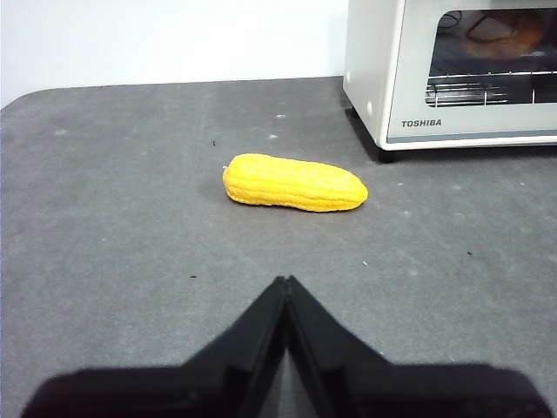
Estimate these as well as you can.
width (the yellow corn cob seen at (256, 178)) = 4.4 cm
length estimate for the yellow corn cob seen at (256, 178) = 13.3 cm
estimated depth of the yellow corn cob seen at (256, 178) = 35.7 cm
